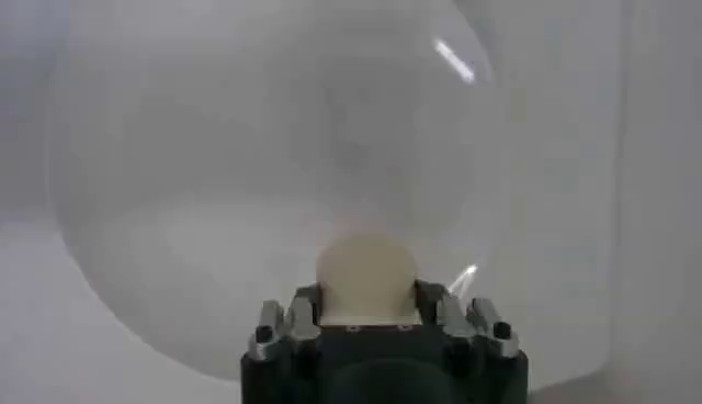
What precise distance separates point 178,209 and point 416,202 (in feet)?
0.564

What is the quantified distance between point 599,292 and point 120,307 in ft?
1.357

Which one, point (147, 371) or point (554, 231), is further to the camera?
point (554, 231)

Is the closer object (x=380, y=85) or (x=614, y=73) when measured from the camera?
(x=380, y=85)

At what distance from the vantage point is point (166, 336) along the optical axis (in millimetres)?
240

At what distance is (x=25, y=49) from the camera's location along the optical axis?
0.686ft

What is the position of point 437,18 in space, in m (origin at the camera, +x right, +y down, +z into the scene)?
(0.060, -0.136, 0.255)

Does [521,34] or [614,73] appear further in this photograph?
[614,73]

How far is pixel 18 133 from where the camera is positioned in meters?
0.212

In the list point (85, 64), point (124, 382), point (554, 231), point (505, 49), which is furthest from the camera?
point (554, 231)

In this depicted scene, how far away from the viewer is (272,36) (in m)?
0.239

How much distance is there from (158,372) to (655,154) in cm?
44.8

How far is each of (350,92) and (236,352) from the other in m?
0.204

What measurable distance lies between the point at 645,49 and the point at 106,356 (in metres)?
0.503

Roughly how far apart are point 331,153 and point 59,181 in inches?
6.55

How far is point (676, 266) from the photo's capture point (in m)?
0.312

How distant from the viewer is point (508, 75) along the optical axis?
0.299m

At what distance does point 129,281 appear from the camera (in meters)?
0.224

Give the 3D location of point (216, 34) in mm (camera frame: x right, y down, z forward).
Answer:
(-88, -111, 228)

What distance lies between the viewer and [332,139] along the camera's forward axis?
26.0 cm

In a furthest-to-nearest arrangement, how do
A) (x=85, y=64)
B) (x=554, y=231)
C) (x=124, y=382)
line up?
(x=554, y=231), (x=124, y=382), (x=85, y=64)

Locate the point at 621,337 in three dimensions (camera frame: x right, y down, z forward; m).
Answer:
(0.276, 0.134, 0.364)

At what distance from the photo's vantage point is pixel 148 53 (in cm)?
21.5
